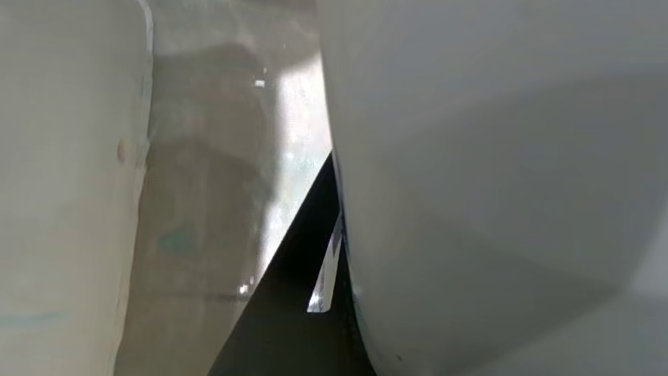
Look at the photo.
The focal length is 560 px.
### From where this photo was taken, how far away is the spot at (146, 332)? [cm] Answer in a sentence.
The depth of the spot at (146, 332) is 41.7 centimeters.

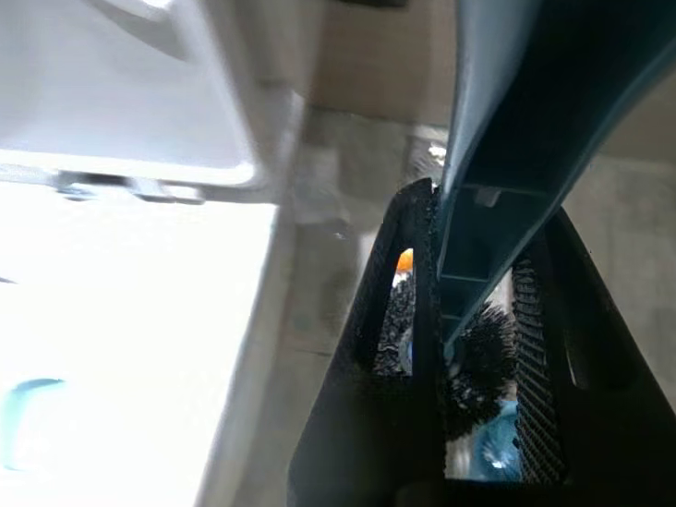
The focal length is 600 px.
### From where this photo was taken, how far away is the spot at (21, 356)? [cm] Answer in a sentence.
The depth of the spot at (21, 356) is 54.8 centimeters.

